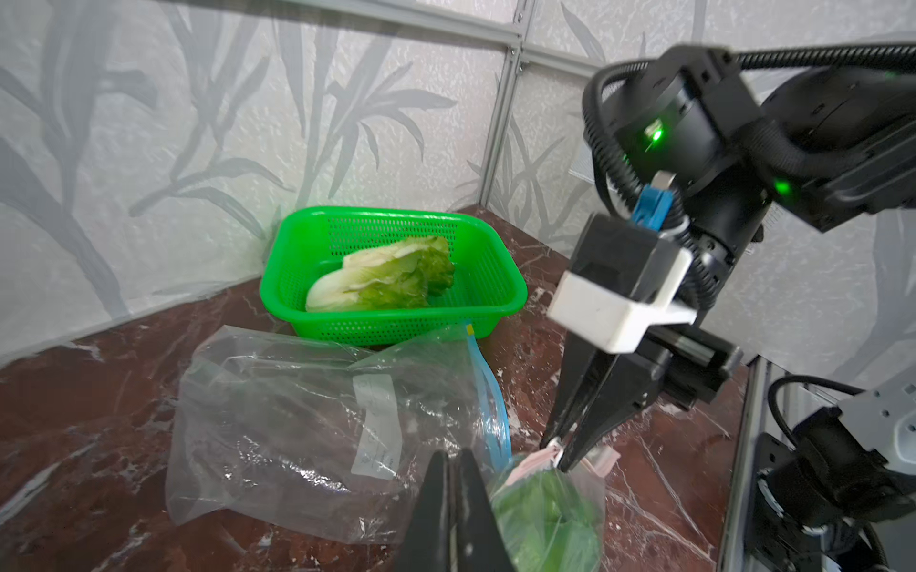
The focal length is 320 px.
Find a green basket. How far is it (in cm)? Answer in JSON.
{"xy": [322, 233], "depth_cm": 58.0}
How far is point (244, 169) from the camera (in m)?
0.497
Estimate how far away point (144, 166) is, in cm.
41.1
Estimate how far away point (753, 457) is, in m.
0.464
